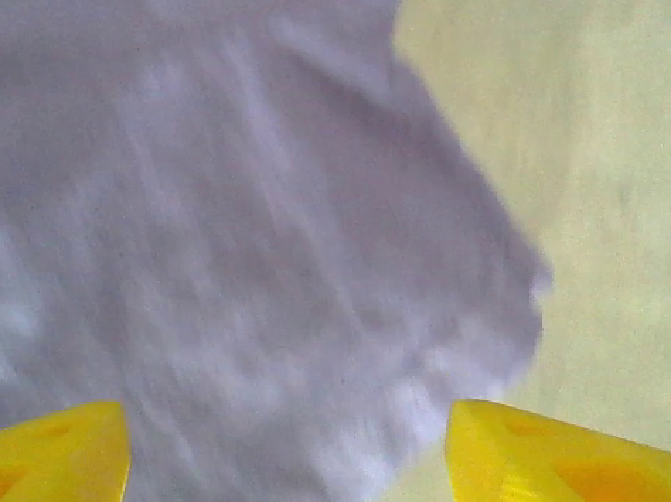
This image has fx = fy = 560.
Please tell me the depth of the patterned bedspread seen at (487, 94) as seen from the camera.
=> I don't see any patterned bedspread in this image.
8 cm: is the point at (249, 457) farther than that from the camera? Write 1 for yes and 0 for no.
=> 1
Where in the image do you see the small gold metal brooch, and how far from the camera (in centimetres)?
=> I don't see the small gold metal brooch anywhere in the frame.
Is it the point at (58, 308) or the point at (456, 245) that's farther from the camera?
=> the point at (456, 245)
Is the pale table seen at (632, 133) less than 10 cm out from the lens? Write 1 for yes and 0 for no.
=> 0
